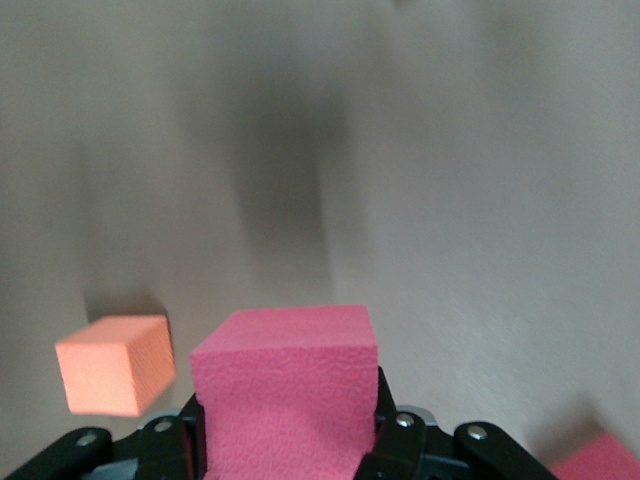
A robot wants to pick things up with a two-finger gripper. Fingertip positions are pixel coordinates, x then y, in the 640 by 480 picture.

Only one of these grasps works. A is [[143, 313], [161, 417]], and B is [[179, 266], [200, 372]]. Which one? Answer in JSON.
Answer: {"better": "A", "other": "misses"}

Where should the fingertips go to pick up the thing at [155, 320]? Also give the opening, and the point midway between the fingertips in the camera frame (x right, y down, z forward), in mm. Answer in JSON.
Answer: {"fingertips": [[117, 314], [124, 415]], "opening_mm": 87, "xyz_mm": [-171, 105, 326]}

